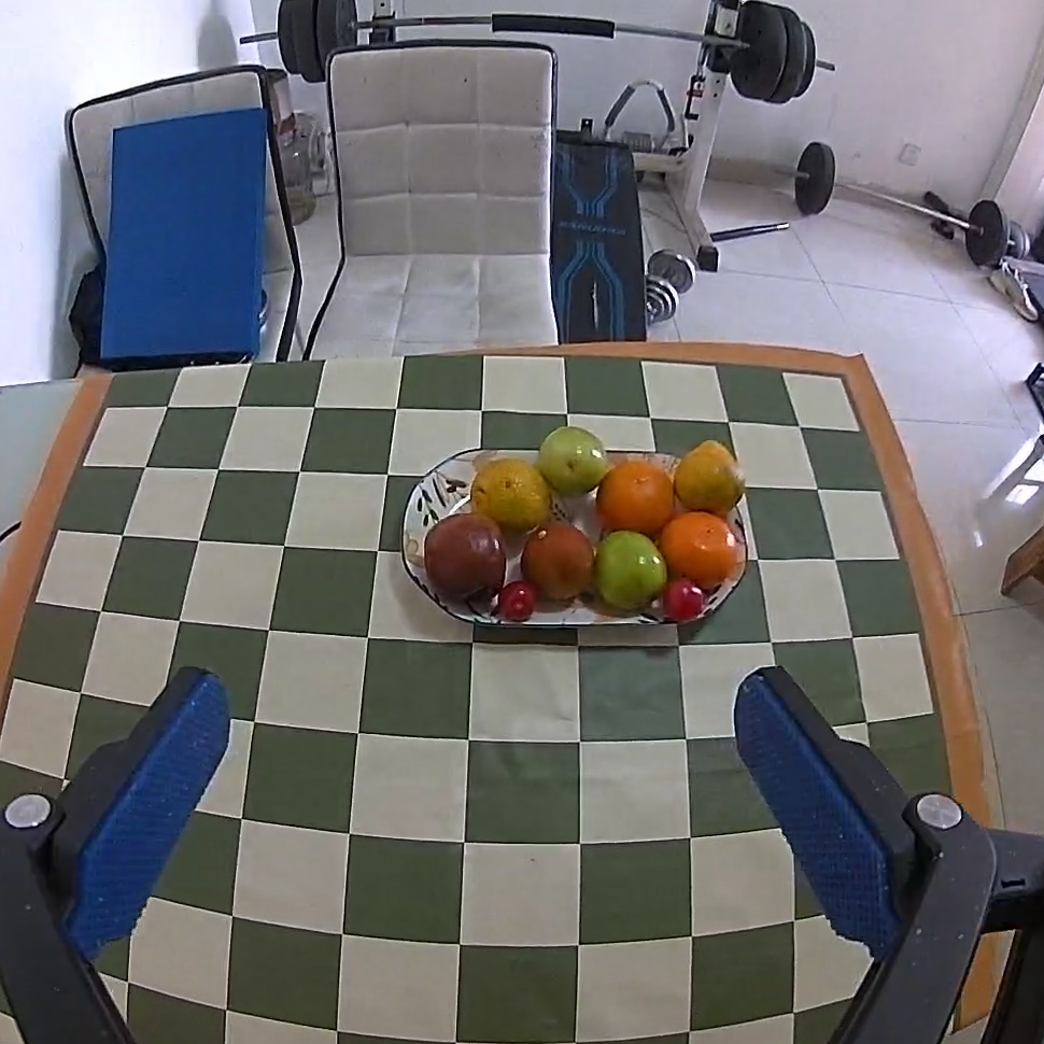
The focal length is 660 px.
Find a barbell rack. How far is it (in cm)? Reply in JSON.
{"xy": [548, 28], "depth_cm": 150.6}
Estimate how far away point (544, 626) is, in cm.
50.0
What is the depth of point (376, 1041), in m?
0.32
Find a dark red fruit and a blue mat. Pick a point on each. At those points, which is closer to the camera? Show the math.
Dark red fruit: pixel (466, 556), depth ≈ 45.9 cm
Blue mat: pixel (182, 238), depth ≈ 100.0 cm
Comparison: 45.9 < 100.0
Closer to the camera: dark red fruit
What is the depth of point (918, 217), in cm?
225.6
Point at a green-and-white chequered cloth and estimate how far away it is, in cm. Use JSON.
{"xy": [365, 829], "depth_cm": 41.3}
